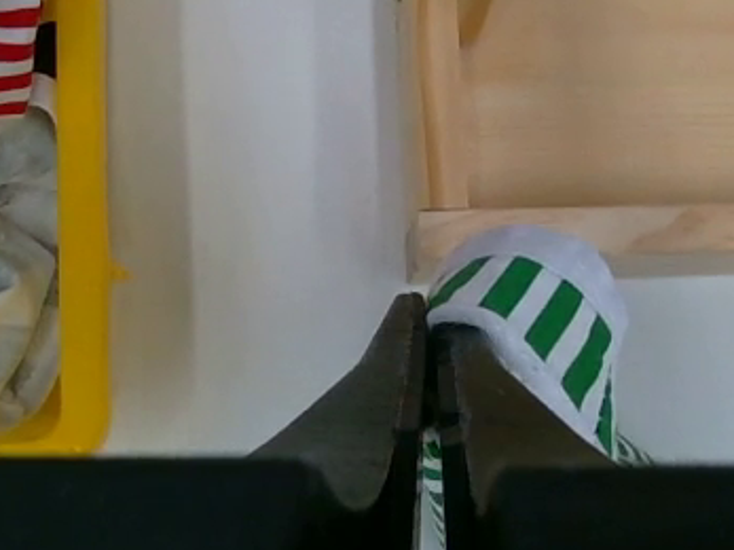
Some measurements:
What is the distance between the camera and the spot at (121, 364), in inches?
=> 11.7 in
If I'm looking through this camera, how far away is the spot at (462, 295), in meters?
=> 0.134 m
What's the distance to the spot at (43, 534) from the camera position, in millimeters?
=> 34 mm
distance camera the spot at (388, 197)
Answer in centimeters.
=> 31.2 cm
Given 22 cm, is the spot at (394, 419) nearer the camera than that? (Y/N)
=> Y
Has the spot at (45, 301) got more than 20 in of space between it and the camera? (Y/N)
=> N
